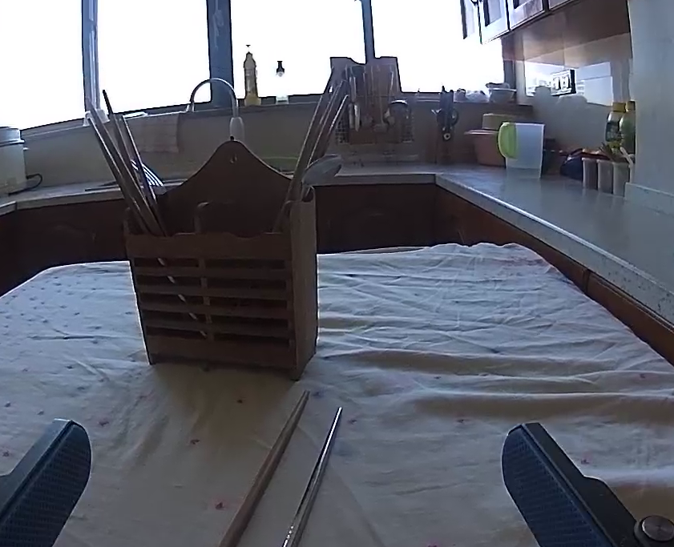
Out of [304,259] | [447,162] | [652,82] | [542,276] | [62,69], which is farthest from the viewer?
[62,69]

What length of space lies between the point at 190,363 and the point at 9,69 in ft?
8.170

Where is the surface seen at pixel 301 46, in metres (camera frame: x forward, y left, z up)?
(2.031, 0.141, 1.012)

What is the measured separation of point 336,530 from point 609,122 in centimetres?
138.0

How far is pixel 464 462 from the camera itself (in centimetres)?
27.3

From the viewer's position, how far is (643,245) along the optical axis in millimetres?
553

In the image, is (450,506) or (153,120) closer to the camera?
(450,506)

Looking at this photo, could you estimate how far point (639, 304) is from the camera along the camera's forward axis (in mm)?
448

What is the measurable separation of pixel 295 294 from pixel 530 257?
0.457 metres

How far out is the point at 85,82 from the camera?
2.029 meters

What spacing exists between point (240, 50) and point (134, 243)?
6.344ft

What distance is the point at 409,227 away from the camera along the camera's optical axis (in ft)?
4.939

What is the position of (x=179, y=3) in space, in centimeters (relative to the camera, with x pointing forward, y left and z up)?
(197.0, 70.9, 126.6)

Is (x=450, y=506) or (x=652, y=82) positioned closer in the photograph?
(x=450, y=506)

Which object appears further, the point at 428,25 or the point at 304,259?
the point at 428,25

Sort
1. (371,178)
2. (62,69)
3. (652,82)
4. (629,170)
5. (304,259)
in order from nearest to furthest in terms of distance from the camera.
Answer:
(304,259)
(652,82)
(629,170)
(371,178)
(62,69)

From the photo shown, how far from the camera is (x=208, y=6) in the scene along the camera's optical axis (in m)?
1.965

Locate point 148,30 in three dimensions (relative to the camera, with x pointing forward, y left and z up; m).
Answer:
(2.000, 0.862, 1.155)

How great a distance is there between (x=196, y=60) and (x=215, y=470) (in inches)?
85.07

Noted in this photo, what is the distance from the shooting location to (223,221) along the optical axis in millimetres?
391

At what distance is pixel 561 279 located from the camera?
60.1 cm

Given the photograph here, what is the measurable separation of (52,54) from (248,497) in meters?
2.518

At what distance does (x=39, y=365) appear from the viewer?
0.393 m
